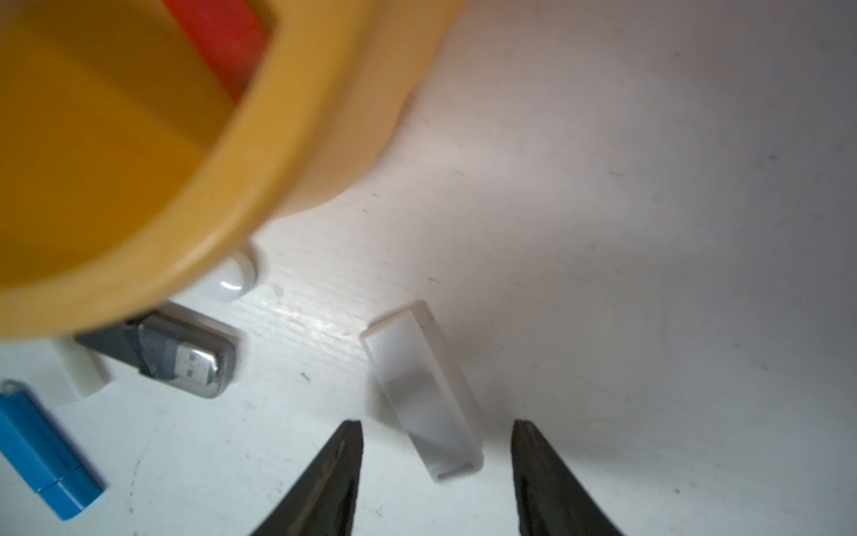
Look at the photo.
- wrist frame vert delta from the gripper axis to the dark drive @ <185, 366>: up 17 mm
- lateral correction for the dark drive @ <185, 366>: left
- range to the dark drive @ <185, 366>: 98 mm
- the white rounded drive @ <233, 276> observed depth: 96 mm
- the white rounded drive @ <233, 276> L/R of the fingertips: left
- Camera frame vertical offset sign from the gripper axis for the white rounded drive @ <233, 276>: up
